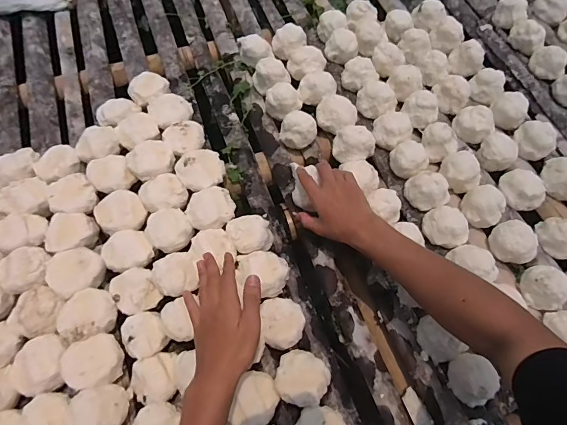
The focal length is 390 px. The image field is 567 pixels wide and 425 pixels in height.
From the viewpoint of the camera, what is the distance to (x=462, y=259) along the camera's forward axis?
0.583 metres

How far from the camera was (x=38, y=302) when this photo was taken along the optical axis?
1.921 feet

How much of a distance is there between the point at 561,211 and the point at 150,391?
71.5cm

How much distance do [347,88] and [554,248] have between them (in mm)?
473

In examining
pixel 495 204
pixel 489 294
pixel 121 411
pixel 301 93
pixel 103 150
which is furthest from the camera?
pixel 301 93

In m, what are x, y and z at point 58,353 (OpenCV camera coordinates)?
(-0.306, 0.193, 0.559)

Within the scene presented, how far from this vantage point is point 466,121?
0.707 meters

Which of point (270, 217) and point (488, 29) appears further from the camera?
point (488, 29)

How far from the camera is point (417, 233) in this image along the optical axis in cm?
61.7

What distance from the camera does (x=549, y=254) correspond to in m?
0.610

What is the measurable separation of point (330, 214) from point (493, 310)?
253mm

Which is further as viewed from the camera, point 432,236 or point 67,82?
point 67,82

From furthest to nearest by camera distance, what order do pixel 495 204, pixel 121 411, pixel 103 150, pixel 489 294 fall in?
pixel 103 150, pixel 495 204, pixel 121 411, pixel 489 294

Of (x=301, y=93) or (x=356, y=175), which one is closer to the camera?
(x=356, y=175)

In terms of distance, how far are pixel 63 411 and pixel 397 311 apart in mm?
476

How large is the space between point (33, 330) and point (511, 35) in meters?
1.035

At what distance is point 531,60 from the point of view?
79.2 centimetres

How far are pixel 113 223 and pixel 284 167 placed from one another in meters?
0.303

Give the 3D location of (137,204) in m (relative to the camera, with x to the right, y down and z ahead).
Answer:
(-0.240, -0.014, 0.669)

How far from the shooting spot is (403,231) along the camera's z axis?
2.030ft

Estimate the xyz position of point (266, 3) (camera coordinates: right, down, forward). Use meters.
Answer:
(-0.038, -0.495, 0.936)

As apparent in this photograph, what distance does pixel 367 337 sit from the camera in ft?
1.926

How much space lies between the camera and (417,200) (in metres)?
0.662
